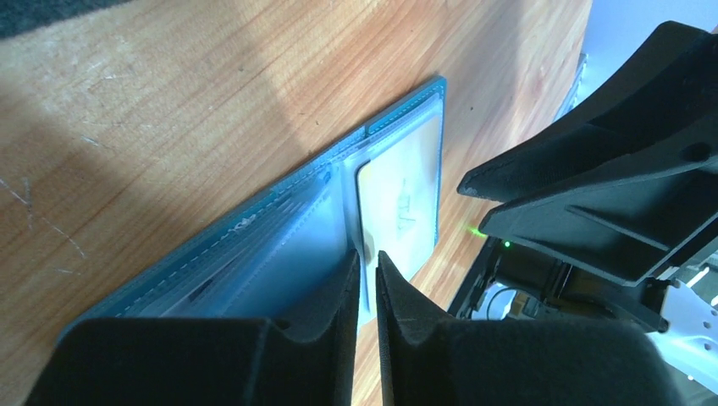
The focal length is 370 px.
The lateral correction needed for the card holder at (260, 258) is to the left.
